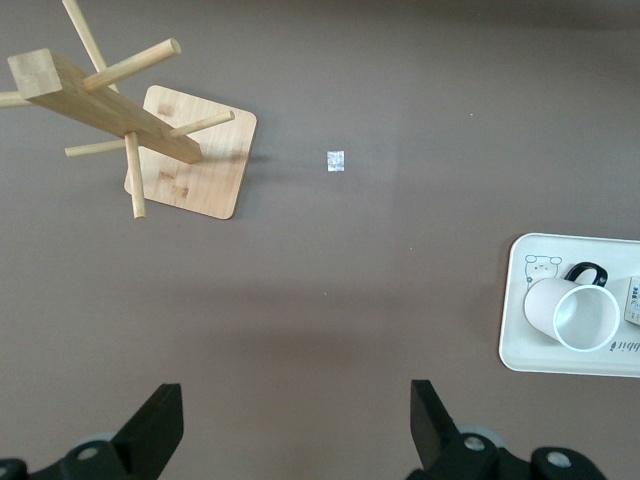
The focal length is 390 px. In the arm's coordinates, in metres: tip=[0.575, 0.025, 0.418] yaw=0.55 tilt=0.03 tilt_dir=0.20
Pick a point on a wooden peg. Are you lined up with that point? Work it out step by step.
Wooden peg: at (132, 145)
Spot straight below the gripper: (307, 257)
Offset right in the picture ≈ -0.149 m
Offset up in the picture ≈ 0.136 m
Picture right, in the arm's axes = (cos(yaw), sin(yaw)) = (cos(0.55), sin(0.55)) = (0.853, 0.523)
Picture up, in the arm's axes = (-sin(yaw), cos(yaw)) = (-0.523, 0.853)
Move = offset right * picture right + offset up * picture up = -0.149 * (0.853, 0.523) + 0.136 * (-0.523, 0.853) = (-0.198, 0.038) m
Target = tip + move = (0.575, 0.025) + (-0.198, 0.038) = (0.377, 0.063) m
Distance to move = sqrt((-0.198)^2 + 0.038^2) = 0.202 m
Lined up (within 0.02 m)? 0.202 >= 0.02, so no
